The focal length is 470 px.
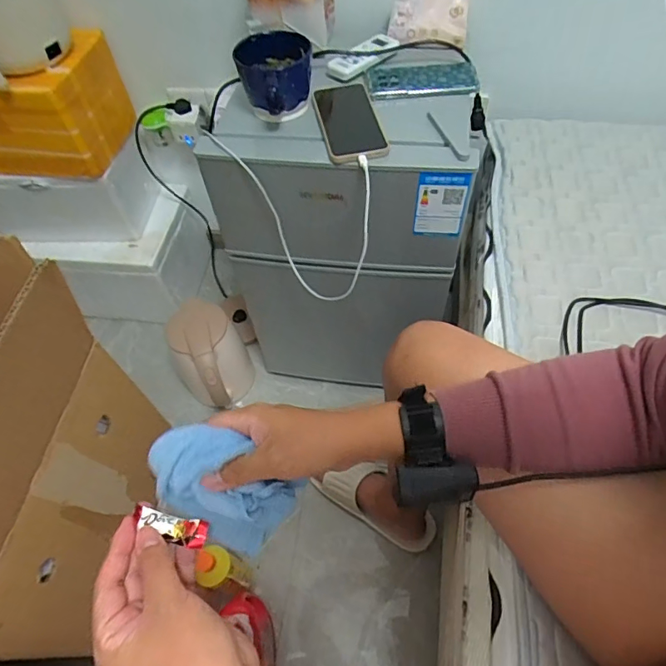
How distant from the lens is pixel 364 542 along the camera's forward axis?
0.947 m

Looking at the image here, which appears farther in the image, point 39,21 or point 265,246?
point 39,21

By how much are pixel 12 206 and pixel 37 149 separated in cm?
21.6

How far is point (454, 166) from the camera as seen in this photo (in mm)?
602

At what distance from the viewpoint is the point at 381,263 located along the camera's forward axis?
764mm

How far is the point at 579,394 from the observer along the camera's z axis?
392 mm

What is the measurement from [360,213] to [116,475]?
46.2 centimetres

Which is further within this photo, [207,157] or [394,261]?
[394,261]

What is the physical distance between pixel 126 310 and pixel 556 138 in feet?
3.569

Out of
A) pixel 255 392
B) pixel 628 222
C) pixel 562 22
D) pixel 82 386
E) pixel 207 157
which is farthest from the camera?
pixel 255 392

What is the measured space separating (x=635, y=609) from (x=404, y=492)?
0.728 feet

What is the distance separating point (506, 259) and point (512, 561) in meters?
0.412

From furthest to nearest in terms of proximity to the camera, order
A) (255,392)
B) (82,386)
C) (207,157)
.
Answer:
1. (255,392)
2. (207,157)
3. (82,386)

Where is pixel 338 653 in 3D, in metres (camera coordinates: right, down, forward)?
(0.010, 0.577, 0.854)

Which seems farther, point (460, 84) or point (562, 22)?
point (562, 22)

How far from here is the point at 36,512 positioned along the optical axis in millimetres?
383

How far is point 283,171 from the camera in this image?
64.0 centimetres

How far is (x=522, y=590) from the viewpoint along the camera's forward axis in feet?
1.587

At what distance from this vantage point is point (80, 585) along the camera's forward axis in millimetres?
436

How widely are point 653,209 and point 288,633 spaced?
37.74 inches

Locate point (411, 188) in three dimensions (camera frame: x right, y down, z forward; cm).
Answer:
(10.6, -19.5, 63.9)

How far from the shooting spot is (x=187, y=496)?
1.300 feet

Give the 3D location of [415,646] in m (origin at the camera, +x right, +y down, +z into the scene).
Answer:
(0.149, 0.569, 0.860)
